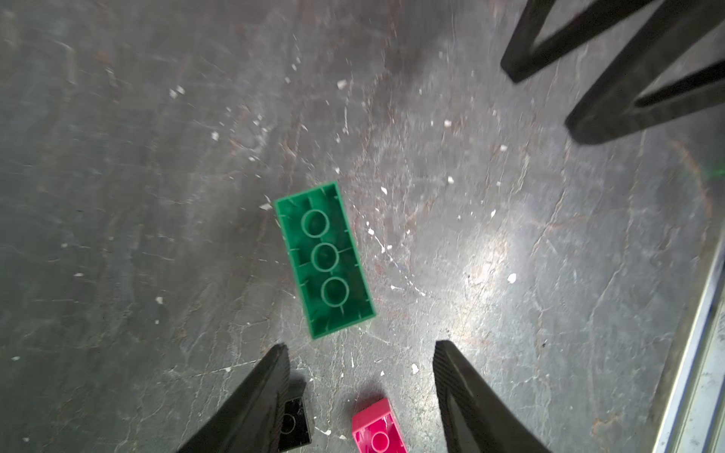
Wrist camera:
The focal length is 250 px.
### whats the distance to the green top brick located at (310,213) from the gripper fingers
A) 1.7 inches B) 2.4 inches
B)

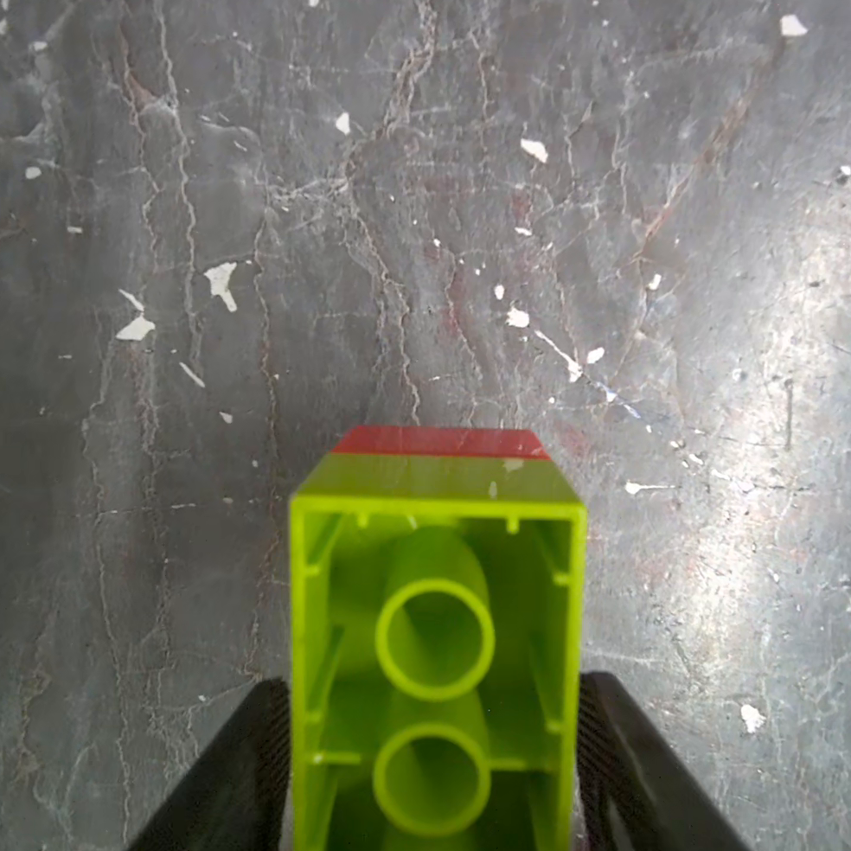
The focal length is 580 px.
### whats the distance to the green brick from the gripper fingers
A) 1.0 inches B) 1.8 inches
A)

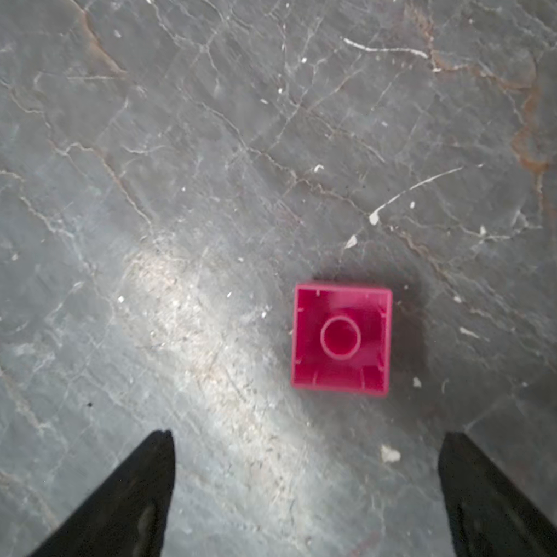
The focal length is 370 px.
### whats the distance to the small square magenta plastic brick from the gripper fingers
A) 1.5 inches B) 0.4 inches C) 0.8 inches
A)

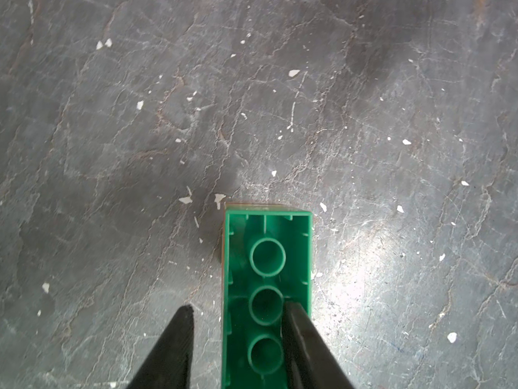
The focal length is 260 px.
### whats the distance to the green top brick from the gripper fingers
0.3 inches

